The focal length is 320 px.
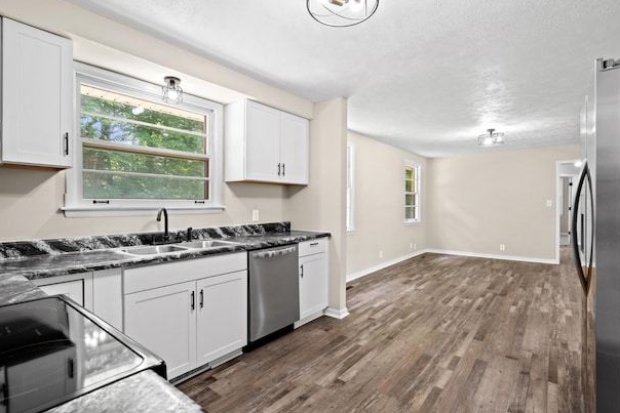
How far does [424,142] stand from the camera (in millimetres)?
5954

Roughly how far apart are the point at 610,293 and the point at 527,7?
5.65ft

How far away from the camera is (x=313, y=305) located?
329 cm

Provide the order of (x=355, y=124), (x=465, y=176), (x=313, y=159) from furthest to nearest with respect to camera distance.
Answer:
(x=465, y=176) → (x=355, y=124) → (x=313, y=159)

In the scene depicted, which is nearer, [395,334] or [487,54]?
[487,54]

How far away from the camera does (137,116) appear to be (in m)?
2.61

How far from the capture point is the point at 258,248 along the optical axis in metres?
2.67

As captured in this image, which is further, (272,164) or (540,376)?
(272,164)

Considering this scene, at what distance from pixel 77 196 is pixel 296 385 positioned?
1998 mm

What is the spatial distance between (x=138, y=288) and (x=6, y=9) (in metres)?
1.64

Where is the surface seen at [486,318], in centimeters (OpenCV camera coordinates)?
(188, 119, 339)

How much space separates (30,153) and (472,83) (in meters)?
3.52

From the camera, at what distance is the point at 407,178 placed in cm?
708

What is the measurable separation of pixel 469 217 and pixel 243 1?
6768mm

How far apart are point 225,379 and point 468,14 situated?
288 cm

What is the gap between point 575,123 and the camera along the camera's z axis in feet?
14.6

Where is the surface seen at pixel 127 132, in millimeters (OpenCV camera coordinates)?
(-1450, -588, 2556)

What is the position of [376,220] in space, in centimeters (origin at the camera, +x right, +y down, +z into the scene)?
(118, 26, 568)

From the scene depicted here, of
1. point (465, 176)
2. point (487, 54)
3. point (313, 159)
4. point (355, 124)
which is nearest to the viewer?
point (487, 54)

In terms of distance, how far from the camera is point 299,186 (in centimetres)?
372

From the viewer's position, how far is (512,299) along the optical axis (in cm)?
403

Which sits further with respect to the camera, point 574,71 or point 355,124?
point 355,124

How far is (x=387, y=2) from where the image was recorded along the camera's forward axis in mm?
1872
